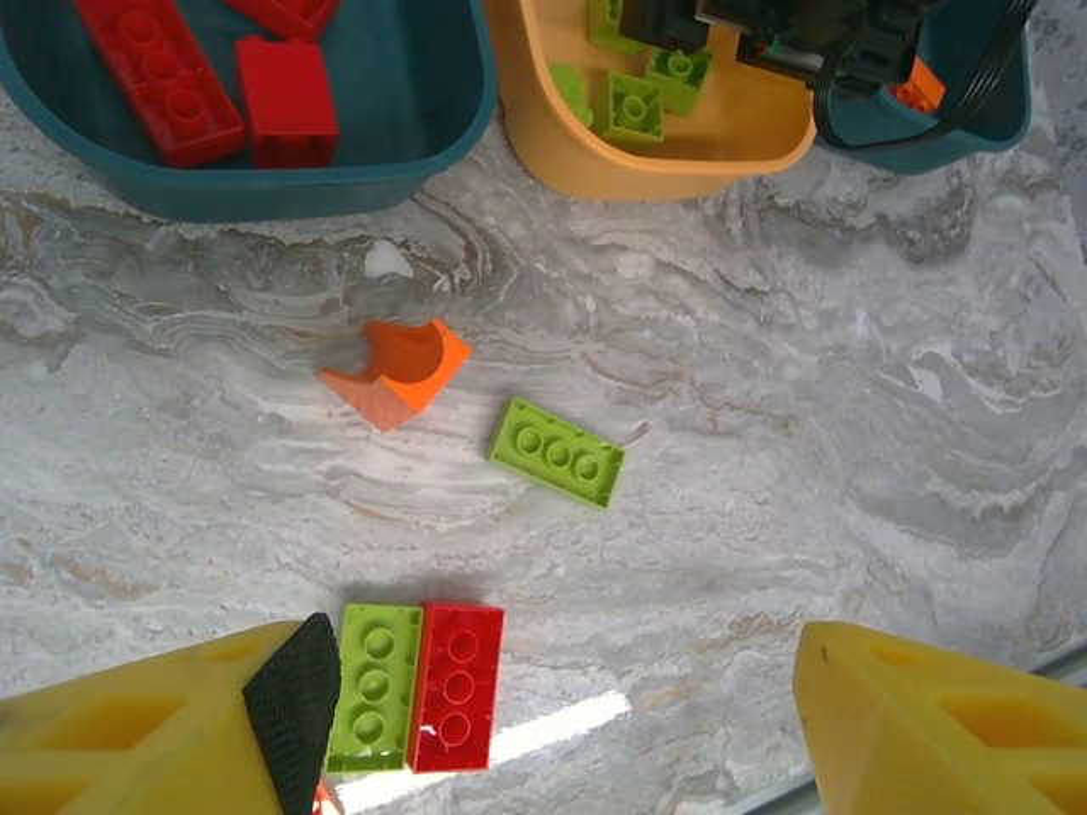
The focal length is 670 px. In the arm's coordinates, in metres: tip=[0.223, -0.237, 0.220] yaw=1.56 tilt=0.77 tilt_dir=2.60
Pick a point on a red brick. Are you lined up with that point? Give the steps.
Red brick: at (456, 685)
Going straight down, the gripper lands at: (343, 581)
Gap right in the image ~ 0.043 m
Gap up in the image ~ -0.042 m
Image right, in the arm's axes = (cos(yaw), sin(yaw)) = (cos(1.56), sin(1.56)) = (0.011, 1.000)
Image up, in the arm's axes = (-sin(yaw), cos(yaw)) = (-1.000, 0.011)
Move = gap right * image right + gap up * image up = 0.043 * (0.011, 1.000) + (-0.042) * (-1.000, 0.011) = (0.042, 0.043) m
Target = tip + move = (0.223, -0.237) + (0.042, 0.043) = (0.265, -0.194) m
Length of the move = sqrt(0.042**2 + 0.043**2) = 0.060 m
Lined up (within 0.02 m)? 0.060 >= 0.02, so no
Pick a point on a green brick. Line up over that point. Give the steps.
Green brick: at (557, 452)
Going straight down, the gripper lands at: (343, 581)
Gap right in the image ~ 0.094 m
Gap up in the image ~ 0.057 m
Image right, in the arm's axes = (cos(yaw), sin(yaw)) = (cos(1.56), sin(1.56)) = (0.011, 1.000)
Image up, in the arm's axes = (-sin(yaw), cos(yaw)) = (-1.000, 0.011)
Move = gap right * image right + gap up * image up = 0.094 * (0.011, 1.000) + 0.057 * (-1.000, 0.011) = (-0.056, 0.095) m
Target = tip + move = (0.223, -0.237) + (-0.056, 0.095) = (0.167, -0.142) m
Length of the move = sqrt((-0.056)**2 + 0.095**2) = 0.110 m
Lined up to begin with (within 0.02 m)? 0.110 >= 0.02, so no
